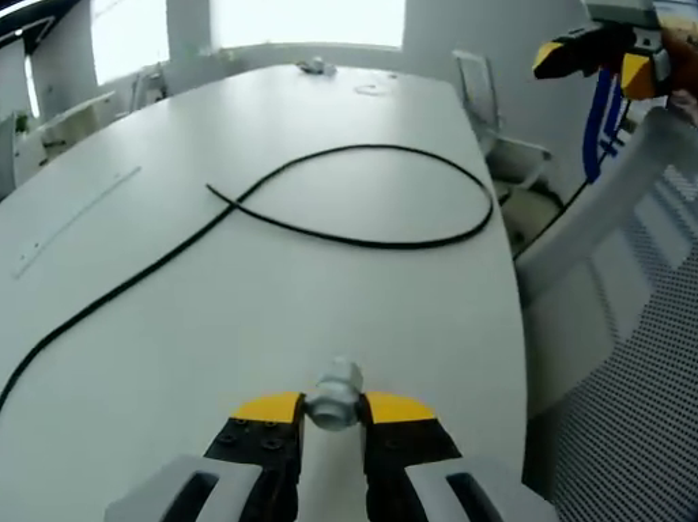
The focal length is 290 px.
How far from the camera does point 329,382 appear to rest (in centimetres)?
11.2

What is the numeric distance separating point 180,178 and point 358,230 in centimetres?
27.9

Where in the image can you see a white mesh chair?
(653, 288)

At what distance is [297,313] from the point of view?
0.682ft

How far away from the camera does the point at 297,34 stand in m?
1.754

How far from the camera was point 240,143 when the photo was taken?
1.489 feet

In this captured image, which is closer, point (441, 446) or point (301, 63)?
point (441, 446)

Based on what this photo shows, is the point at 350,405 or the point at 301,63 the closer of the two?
the point at 350,405

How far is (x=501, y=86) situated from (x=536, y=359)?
216.5 centimetres

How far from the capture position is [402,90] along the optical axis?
37.93 inches

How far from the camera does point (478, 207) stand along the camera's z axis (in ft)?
1.120

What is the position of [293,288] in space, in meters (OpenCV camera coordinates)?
(-0.044, 0.022, 0.225)

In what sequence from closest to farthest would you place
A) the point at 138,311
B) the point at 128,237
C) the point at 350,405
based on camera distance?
1. the point at 350,405
2. the point at 138,311
3. the point at 128,237

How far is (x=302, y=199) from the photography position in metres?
0.322

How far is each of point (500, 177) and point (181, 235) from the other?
51.02 inches

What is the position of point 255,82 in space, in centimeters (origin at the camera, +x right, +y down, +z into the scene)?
(-39.5, -78.1, 102.7)

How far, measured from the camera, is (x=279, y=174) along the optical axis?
1.205ft

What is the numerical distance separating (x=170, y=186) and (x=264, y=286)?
0.248 meters
